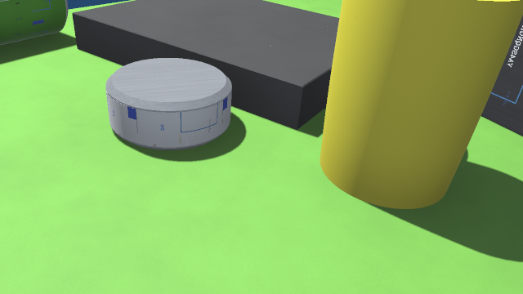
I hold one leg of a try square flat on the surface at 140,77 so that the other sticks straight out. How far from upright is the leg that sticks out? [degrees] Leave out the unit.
0
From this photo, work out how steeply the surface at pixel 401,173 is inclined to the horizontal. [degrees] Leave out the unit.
87
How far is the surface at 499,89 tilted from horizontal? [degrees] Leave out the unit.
90
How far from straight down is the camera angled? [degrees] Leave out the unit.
59
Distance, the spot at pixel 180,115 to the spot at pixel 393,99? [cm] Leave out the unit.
12.7
